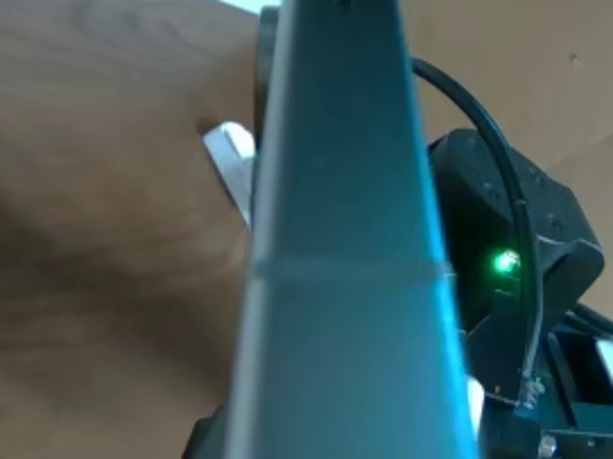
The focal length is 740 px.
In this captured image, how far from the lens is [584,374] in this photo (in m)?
0.315

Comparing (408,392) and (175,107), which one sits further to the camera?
(175,107)

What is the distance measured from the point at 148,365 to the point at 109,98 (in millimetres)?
244

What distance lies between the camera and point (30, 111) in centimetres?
52.9

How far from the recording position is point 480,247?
9.26 inches

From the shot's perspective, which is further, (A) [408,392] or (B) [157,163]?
(B) [157,163]

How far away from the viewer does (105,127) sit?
0.604 metres

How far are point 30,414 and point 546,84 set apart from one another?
32.08 inches

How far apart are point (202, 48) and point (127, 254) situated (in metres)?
0.396

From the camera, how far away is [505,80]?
101.6 cm

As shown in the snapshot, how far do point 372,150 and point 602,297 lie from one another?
100.8 cm

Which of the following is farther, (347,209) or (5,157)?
(5,157)

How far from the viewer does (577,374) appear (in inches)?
12.43

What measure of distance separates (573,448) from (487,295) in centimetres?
8.8

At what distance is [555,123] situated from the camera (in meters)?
0.996

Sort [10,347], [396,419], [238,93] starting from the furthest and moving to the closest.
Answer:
[238,93] → [10,347] → [396,419]

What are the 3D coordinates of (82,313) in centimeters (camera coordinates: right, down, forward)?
(-14.2, 5.2, 48.0)

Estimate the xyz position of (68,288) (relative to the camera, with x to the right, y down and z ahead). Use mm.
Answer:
(-151, 36, 480)

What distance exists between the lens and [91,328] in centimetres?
48.0

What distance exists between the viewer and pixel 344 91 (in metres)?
0.084

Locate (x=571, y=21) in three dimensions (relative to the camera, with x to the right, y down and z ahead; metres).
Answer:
(0.364, -0.285, 0.973)

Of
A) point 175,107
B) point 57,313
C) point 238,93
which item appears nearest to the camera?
point 57,313

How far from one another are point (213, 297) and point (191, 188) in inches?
4.36
